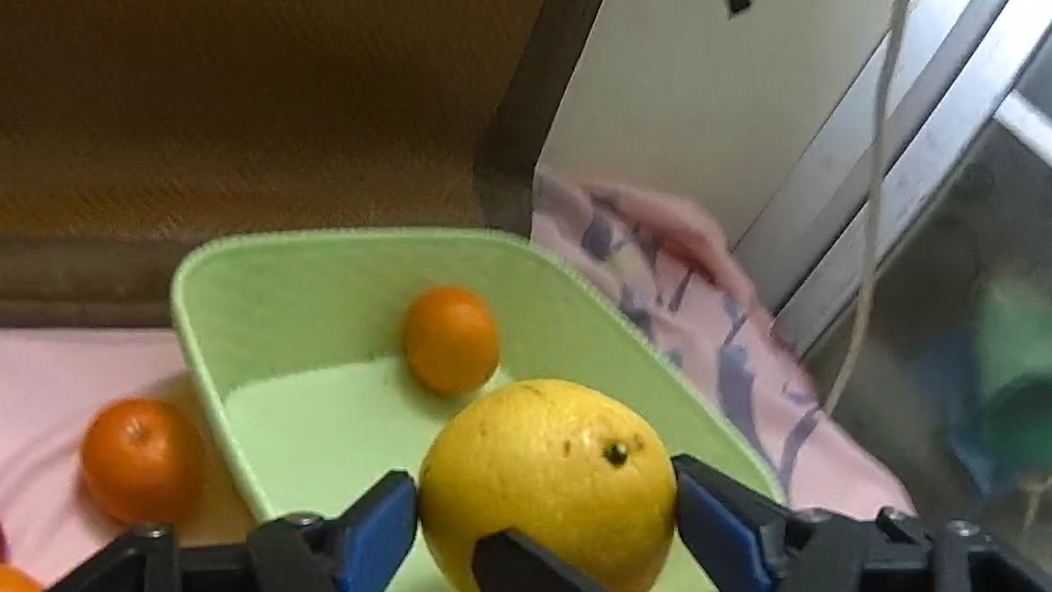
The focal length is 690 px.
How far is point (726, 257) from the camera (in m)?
0.452
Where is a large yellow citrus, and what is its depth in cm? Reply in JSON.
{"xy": [549, 493], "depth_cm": 12.8}
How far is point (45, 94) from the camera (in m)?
0.205
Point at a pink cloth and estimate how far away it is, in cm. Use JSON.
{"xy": [17, 373], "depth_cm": 17.6}
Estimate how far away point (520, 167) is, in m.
0.362
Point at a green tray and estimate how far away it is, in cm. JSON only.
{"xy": [239, 290], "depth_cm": 21.0}
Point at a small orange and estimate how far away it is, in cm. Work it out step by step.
Location: (450, 338)
Endpoints: (450, 285), (450, 401)
Apparent size = 401 - 285 = 116 px
Physical size ≈ 4.5 cm
Depth = focal length × physical size / apparent size = 690 × 4.5 / 116 = 26.8 cm
